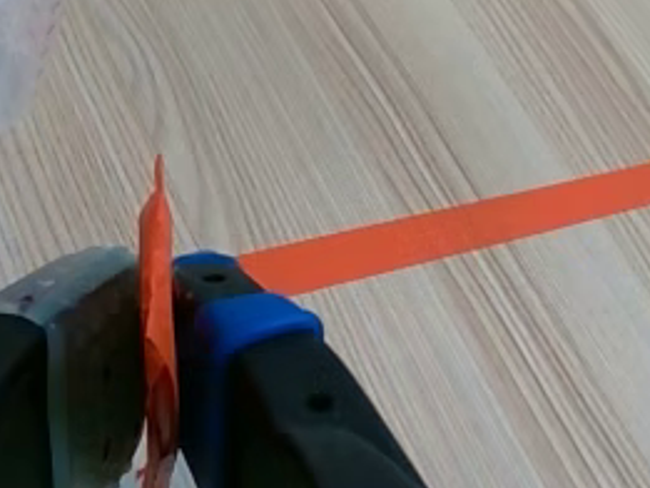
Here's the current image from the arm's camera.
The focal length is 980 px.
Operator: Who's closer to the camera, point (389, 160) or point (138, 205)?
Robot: point (138, 205)
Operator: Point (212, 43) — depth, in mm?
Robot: approximately 392 millimetres
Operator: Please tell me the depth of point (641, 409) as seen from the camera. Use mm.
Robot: approximately 364 millimetres
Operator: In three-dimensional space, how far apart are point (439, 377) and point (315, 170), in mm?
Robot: approximately 92 millimetres
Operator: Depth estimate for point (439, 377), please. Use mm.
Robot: approximately 341 millimetres
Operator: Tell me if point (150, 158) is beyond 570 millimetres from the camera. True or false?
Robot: false
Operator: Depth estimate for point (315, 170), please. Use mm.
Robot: approximately 374 millimetres
